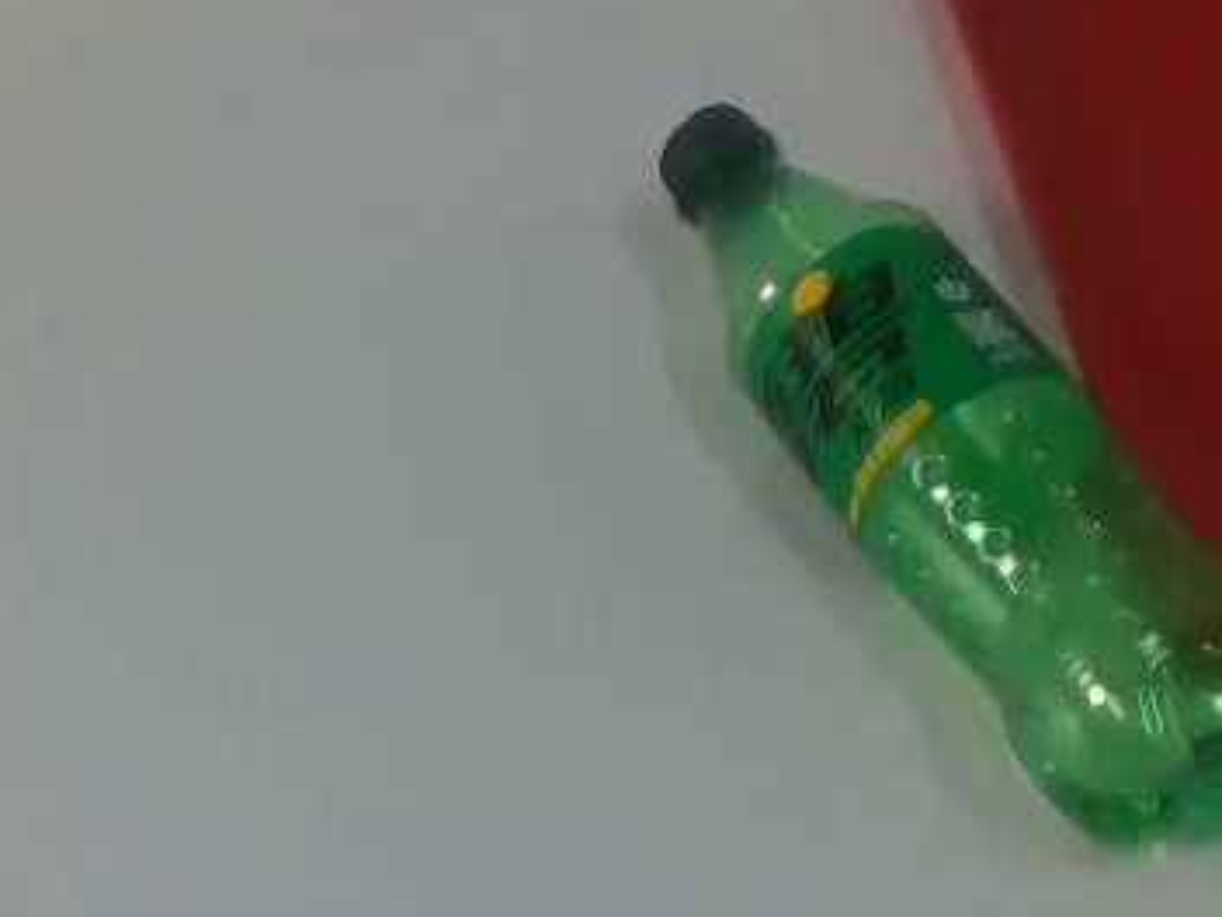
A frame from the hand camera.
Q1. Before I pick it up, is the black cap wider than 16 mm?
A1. Yes

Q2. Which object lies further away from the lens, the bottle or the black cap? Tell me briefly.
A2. The black cap lies farther out.

